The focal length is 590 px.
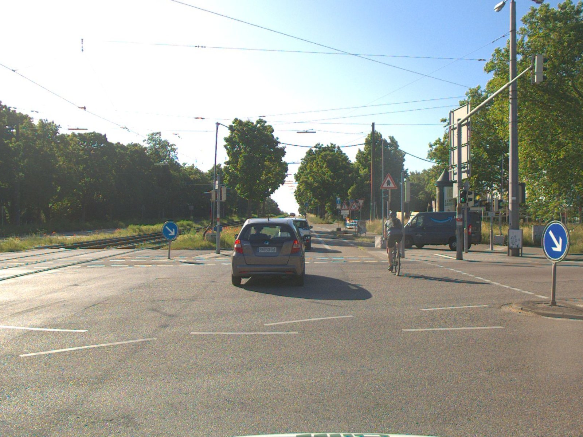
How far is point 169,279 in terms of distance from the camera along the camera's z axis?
14.2 m

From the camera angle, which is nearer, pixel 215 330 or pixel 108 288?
pixel 215 330

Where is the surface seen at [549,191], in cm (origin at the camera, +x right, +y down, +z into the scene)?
(1905, -191, 4280)

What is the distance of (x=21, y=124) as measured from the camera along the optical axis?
67207 mm

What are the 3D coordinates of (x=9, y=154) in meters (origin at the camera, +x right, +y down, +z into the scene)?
(-24.81, -5.40, 52.67)

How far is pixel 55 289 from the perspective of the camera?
484 inches

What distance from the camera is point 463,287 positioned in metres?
12.8

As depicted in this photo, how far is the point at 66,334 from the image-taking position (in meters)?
7.60

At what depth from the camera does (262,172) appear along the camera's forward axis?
156ft

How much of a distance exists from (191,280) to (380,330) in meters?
7.15

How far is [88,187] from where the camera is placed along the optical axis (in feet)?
261

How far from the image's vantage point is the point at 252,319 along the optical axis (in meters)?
8.67

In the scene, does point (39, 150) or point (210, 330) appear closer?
point (210, 330)

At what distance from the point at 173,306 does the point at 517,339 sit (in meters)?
5.54

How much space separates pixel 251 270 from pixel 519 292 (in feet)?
18.3

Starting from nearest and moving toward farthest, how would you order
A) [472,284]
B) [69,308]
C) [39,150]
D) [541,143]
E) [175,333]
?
[175,333] → [69,308] → [472,284] → [541,143] → [39,150]

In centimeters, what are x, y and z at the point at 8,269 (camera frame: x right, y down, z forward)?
(-790, 136, 1674)

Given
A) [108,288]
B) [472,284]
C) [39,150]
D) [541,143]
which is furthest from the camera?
[39,150]

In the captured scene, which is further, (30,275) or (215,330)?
(30,275)

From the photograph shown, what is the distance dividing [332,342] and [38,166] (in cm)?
6428

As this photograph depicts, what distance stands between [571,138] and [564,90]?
3.71 meters

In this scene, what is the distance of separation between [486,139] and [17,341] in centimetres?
6335

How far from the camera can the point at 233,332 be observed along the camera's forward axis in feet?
25.4
